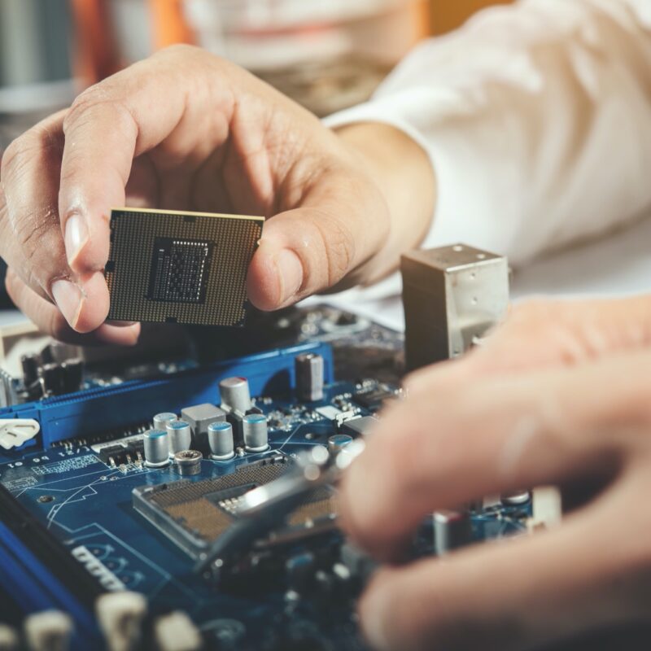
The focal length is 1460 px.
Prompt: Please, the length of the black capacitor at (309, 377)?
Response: approx. 1.3 centimetres

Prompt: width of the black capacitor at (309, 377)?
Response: approx. 0.7 centimetres

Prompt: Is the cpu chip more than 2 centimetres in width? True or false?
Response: true

